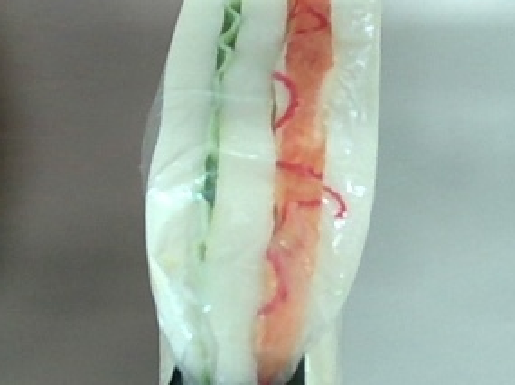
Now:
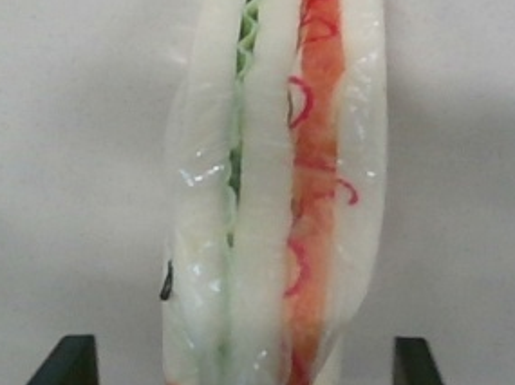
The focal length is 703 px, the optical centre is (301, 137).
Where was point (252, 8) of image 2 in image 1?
moved
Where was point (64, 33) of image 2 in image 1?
out of view
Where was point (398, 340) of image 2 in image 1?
on the gripper
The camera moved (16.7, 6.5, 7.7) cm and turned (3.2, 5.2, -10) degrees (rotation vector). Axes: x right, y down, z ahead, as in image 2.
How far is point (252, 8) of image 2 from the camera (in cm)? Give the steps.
Match in image 1: it moved, so can't triangulate
Estimated depth ≈ 17.7 cm
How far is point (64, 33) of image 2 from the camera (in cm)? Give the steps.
Match in image 1: out of view, so can't triangulate
Estimated depth ≈ 22.0 cm
